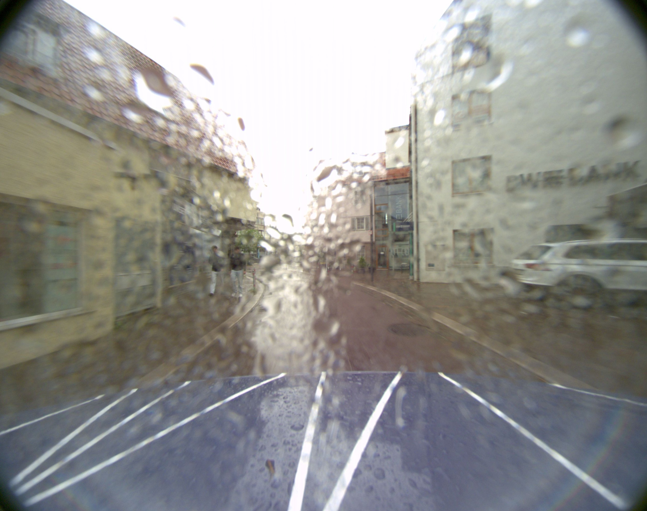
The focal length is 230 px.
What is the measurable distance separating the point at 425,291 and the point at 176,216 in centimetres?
1056

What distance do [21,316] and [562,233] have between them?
653 inches

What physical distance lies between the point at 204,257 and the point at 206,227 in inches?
49.2

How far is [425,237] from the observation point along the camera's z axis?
11.0 metres

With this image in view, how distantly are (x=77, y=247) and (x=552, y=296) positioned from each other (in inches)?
395

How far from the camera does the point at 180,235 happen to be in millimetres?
6843

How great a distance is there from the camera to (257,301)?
8334 mm

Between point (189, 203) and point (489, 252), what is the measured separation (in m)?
12.4

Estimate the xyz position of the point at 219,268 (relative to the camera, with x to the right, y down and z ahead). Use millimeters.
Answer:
(-3964, 410, 8585)

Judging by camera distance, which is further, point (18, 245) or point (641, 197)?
point (641, 197)

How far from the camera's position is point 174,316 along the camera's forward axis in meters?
6.19

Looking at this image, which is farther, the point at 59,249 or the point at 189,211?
the point at 189,211

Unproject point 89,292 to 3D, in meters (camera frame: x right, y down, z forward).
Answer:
(-4.17, 0.61, 4.04)

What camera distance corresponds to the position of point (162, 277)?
18.7 ft

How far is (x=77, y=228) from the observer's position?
4.01m

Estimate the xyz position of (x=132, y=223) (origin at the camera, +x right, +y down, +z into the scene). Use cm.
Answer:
(-463, -82, 546)

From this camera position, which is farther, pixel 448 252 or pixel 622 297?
pixel 448 252

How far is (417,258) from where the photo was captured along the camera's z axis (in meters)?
11.0

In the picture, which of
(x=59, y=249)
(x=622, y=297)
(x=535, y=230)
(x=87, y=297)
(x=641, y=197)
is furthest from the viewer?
(x=535, y=230)

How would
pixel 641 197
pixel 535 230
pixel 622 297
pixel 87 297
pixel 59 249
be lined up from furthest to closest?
pixel 535 230 → pixel 641 197 → pixel 622 297 → pixel 87 297 → pixel 59 249

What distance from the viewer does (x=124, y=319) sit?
15.5 feet

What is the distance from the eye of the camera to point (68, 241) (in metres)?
3.98

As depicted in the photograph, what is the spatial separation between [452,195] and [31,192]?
12.8m
